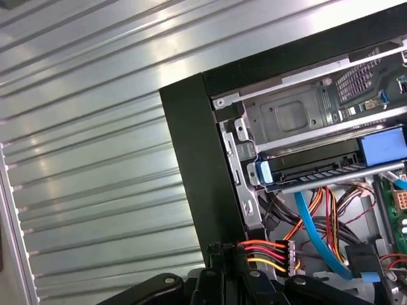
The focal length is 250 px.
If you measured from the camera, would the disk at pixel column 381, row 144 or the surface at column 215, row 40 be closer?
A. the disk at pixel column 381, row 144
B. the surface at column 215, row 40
A
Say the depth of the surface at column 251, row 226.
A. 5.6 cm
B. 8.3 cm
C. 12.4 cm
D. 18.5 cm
D
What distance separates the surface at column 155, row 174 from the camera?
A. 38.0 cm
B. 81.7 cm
A
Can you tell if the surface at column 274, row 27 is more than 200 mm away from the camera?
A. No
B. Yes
B
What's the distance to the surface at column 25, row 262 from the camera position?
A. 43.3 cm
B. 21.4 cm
A
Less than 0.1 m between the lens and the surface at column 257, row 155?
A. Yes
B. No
B
